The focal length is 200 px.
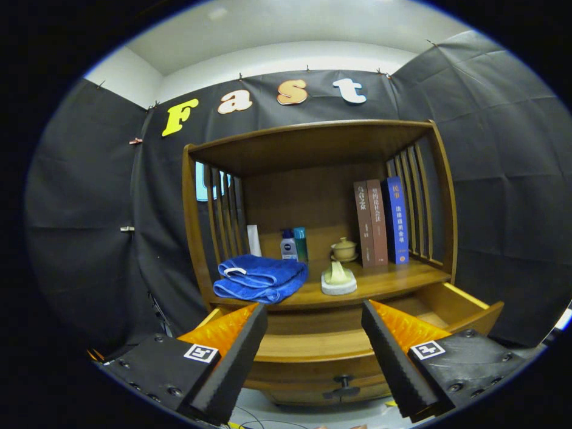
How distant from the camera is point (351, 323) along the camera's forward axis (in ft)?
1.25

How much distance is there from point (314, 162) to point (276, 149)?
196mm

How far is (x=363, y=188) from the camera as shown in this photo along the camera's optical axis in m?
0.51

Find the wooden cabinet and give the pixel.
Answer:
[196, 239]

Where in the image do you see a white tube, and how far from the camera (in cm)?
(253, 240), 63.1 cm

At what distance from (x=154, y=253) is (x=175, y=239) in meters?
0.23

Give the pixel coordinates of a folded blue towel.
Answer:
(261,278)

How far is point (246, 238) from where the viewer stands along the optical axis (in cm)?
65.5

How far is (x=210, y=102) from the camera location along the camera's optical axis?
116.9 centimetres

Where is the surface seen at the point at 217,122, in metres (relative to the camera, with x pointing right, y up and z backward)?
(-0.478, 0.698, -1.142)

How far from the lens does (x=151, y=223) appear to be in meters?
1.10

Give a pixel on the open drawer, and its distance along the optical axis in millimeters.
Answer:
(316, 349), 303 millimeters

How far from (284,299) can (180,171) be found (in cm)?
112.5

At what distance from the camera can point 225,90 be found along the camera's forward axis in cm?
117.5

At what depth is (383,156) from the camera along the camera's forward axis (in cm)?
55.9

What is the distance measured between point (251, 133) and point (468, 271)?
1.09 m

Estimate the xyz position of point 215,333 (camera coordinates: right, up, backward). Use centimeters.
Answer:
(-4.4, -7.7, -9.0)

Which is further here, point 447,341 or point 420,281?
point 420,281

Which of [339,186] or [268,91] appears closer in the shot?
[339,186]

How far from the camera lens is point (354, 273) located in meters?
0.47

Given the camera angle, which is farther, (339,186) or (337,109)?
(337,109)

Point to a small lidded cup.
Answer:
[344, 248]
